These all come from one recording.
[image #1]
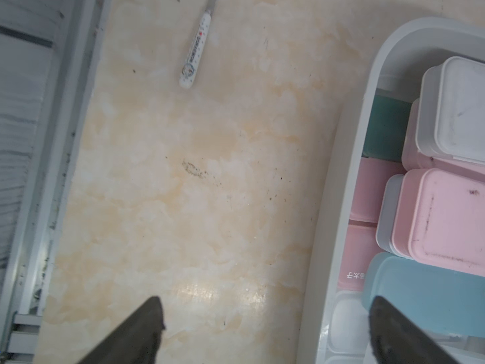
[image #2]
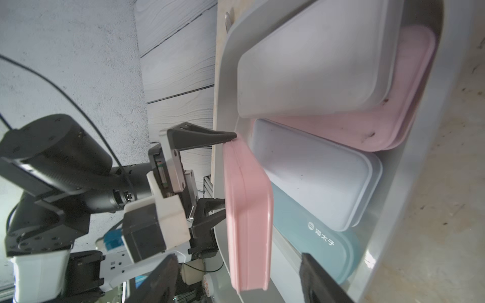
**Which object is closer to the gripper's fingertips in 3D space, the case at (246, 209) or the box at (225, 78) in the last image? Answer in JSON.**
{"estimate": "case"}

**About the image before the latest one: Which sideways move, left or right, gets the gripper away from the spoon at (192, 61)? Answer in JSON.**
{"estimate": "right"}

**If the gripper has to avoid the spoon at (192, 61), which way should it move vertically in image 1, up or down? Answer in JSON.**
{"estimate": "down"}

